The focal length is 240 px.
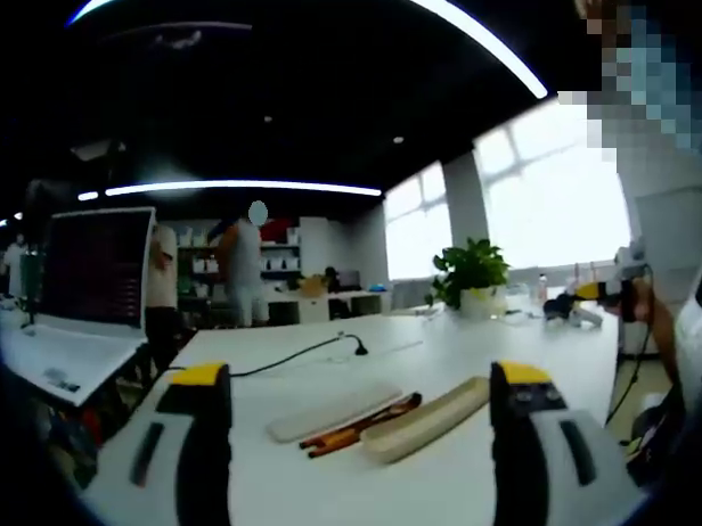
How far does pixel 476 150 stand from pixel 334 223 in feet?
12.668

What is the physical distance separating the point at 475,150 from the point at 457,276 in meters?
2.511

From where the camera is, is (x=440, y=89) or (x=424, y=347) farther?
(x=440, y=89)

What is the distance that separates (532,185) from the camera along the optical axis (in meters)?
1.945

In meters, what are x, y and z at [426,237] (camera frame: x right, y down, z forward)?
(1.200, -0.408, 3.639)

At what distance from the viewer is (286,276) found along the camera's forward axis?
4951mm

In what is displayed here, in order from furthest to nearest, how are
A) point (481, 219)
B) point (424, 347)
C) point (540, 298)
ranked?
1. point (481, 219)
2. point (540, 298)
3. point (424, 347)

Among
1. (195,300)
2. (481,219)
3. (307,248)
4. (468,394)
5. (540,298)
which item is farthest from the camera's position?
(307,248)

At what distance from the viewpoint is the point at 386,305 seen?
11.486 feet

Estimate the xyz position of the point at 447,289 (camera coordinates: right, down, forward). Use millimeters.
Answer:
(453, 127, 1057)

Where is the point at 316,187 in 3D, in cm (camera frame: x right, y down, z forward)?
(-60.7, -130.4, 394.6)

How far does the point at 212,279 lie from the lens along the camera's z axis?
14.230 feet

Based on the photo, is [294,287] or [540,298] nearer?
[540,298]

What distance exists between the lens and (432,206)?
3512mm

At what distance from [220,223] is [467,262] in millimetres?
5047

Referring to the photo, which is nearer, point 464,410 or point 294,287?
point 464,410

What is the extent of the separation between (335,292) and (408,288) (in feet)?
4.138

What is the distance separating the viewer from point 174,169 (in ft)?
9.102

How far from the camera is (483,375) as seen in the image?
0.380 metres

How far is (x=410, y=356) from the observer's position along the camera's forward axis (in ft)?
1.869

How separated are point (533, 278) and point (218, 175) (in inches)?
186.45

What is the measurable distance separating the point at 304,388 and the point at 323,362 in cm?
16.0

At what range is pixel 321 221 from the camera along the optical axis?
565.6cm
